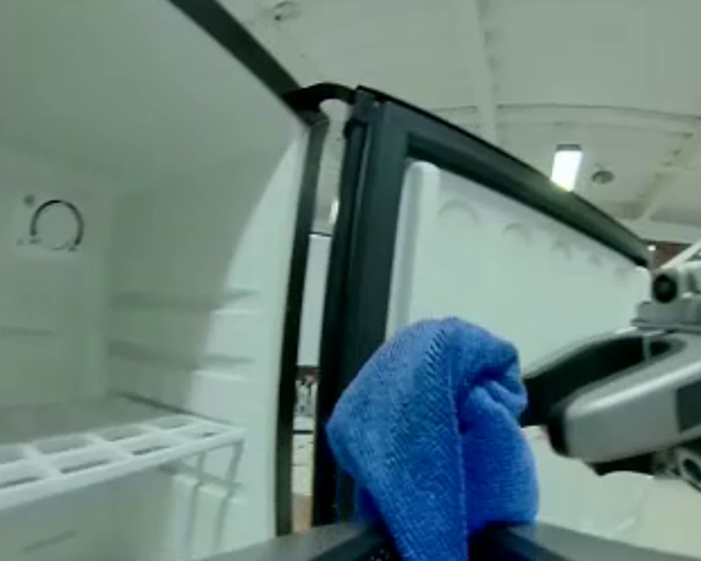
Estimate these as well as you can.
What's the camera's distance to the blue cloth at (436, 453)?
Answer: Around 8.2 cm.
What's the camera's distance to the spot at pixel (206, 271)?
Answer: Around 23.0 cm.
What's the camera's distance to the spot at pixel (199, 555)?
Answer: Around 20.3 cm.
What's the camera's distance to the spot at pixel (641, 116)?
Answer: Around 196.3 cm.
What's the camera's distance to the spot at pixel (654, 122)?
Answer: Around 196.6 cm.
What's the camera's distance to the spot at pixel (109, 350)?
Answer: Around 27.9 cm.
